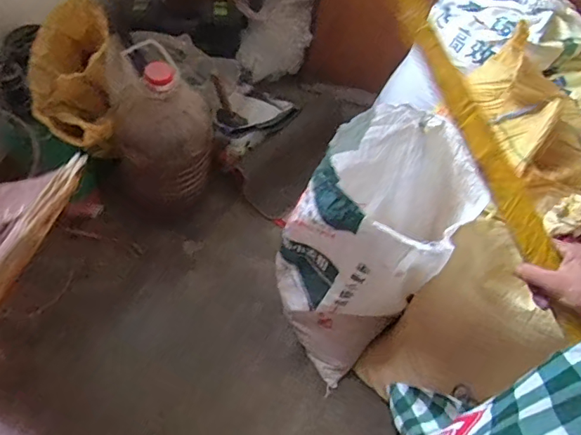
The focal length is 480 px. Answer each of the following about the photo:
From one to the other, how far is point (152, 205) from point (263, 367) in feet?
1.734

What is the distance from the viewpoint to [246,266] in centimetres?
138.5

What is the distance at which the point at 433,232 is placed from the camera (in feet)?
3.469

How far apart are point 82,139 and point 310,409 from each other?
0.872 meters

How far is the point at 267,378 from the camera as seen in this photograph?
1.256 m

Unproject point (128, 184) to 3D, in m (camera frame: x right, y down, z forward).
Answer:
(-0.426, -0.086, 1.266)

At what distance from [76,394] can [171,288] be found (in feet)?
1.107

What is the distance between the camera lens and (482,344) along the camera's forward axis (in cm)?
86.6

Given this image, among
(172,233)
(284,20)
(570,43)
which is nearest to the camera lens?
(570,43)

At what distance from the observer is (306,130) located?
145.5 centimetres

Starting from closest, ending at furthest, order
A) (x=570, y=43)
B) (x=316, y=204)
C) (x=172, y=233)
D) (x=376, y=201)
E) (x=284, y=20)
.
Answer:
(x=316, y=204), (x=376, y=201), (x=570, y=43), (x=172, y=233), (x=284, y=20)

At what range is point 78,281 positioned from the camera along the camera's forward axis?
48.68 inches

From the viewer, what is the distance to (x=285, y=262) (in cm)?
118.6

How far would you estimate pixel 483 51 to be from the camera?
1136 millimetres

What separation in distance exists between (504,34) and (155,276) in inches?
41.70

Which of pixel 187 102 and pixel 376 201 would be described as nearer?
pixel 376 201

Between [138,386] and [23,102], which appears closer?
[23,102]

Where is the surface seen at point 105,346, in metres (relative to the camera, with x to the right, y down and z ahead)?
(-0.462, 0.323, 1.203)

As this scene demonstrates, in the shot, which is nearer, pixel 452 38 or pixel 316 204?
pixel 316 204

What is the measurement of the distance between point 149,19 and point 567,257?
151.9 cm

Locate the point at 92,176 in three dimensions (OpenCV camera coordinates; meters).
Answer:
(-0.517, -0.107, 1.253)

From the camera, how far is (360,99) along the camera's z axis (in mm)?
1705

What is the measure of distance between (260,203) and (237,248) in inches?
6.76
